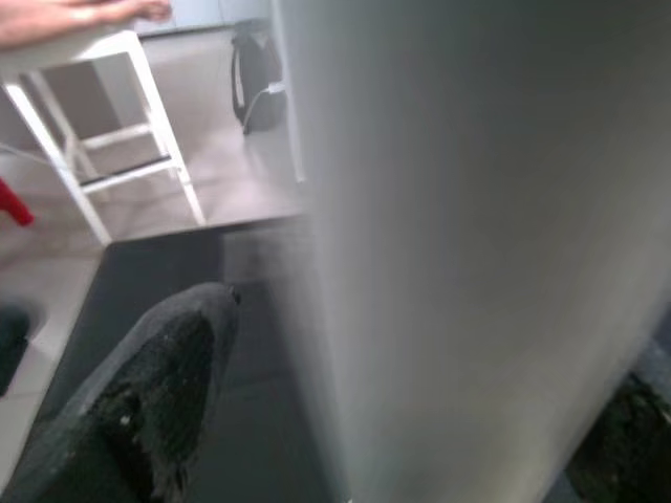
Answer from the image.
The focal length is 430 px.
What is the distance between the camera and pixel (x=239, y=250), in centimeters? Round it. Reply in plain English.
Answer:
Roughly 35 cm.
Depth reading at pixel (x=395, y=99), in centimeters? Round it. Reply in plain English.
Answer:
Around 4 cm.
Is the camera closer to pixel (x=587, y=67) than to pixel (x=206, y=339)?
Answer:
Yep
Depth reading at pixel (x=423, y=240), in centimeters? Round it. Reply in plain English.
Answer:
Roughly 5 cm.
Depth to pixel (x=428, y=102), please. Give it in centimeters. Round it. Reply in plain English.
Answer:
Maybe 4 cm.
